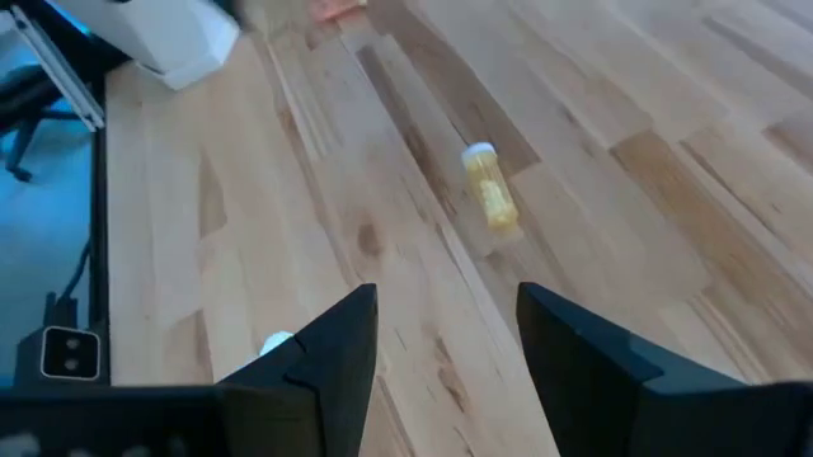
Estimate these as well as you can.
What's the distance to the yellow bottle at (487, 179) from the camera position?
Approx. 32.7cm
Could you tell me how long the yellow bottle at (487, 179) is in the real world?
Approx. 7.2cm
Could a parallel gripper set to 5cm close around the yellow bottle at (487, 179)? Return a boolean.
True
